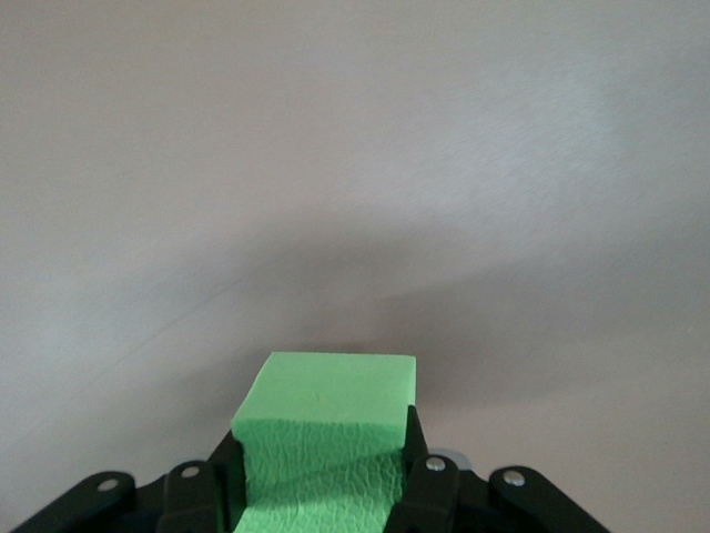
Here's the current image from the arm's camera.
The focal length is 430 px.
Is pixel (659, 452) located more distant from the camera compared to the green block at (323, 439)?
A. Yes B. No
A. Yes
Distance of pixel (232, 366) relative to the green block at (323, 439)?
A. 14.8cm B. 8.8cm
A. 14.8cm
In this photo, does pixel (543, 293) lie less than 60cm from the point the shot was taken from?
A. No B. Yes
B. Yes
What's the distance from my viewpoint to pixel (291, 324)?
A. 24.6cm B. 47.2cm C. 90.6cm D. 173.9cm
A. 24.6cm
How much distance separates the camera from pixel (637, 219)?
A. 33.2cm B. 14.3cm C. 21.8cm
C. 21.8cm
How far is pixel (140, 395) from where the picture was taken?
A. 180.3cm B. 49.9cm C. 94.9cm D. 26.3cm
D. 26.3cm
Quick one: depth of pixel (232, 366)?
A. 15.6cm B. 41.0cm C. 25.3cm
C. 25.3cm
